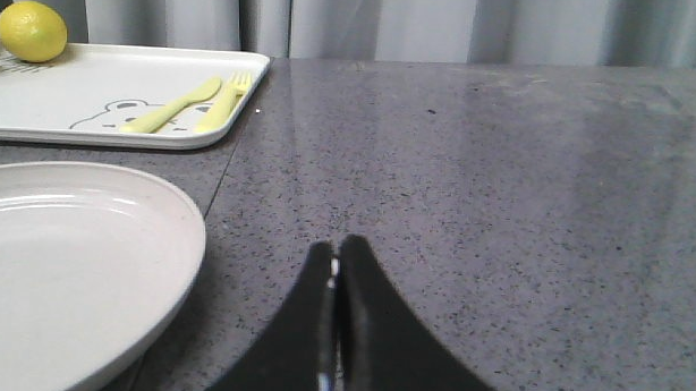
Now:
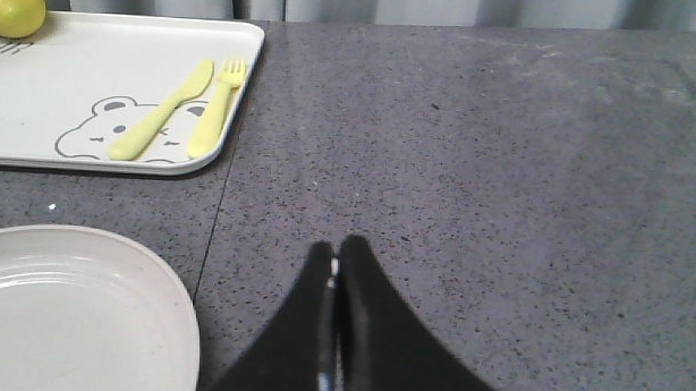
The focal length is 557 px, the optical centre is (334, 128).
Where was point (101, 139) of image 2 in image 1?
[113, 126]
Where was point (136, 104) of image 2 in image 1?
[147, 104]
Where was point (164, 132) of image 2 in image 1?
[173, 122]
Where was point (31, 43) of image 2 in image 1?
[50, 66]
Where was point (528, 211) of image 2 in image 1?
[524, 178]
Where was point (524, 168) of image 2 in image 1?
[518, 151]
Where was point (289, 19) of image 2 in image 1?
[293, 56]
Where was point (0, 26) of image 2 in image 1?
[24, 47]
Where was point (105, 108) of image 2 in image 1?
[118, 106]
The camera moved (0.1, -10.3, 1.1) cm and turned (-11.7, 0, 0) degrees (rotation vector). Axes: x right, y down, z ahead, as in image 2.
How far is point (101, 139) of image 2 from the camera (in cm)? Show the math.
Match in image 1: (113, 126)
Lens distortion: small
Without the rotation = (113, 126) rotated by (11.7, 0, 0) degrees = (108, 11)
Parallax in y = 11 − 139 = -128 px
Pixels from centre = 11 − 128 = -117 px
Depth = (focal length × move down − pixels from centre × move ahead) / parallax = (557 × (-10.3) − (-117) × 1.1) / (-128) = (-5737.1 − (-128.7)) / (-128) = -5608.4 / (-128) = 43.8 cm
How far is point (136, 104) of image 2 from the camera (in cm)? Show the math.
Match in image 1: (147, 104)
Lens distortion: small
Without the rotation = (147, 104) rotated by (11.7, 0, 0) degrees = (141, -13)
Parallax in y = -13 − 104 = -117 px
Pixels from centre = -13 − 128 = -141 px
Depth = (focal length × move down − pixels from centre × move ahead) / parallax = (557 × (-10.3) − (-141) × 1.1) / (-117) = (-5737.1 − (-155.1)) / (-117) = -5582 / (-117) = 47.7 cm
